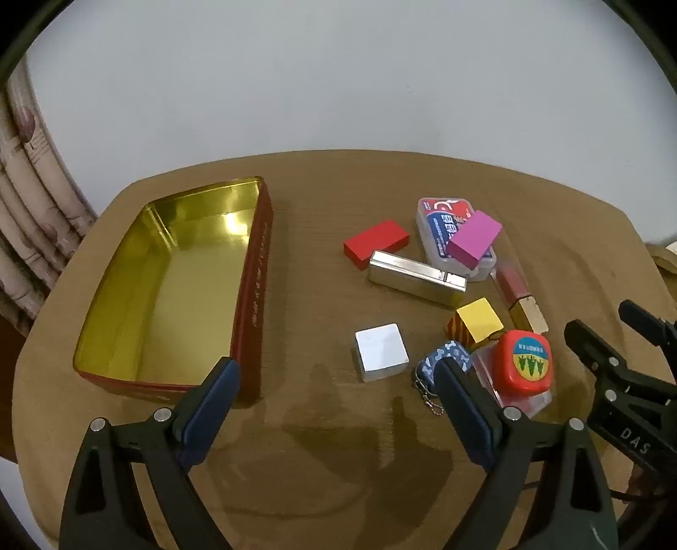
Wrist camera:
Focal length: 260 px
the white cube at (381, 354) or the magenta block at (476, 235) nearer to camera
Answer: The white cube is nearer the lens.
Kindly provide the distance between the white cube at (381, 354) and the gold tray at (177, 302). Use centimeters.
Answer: It comes to 21 cm.
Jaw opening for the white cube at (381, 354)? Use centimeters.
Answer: The white cube at (381, 354): about 3 cm.
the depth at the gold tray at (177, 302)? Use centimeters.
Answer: Approximately 24 cm.
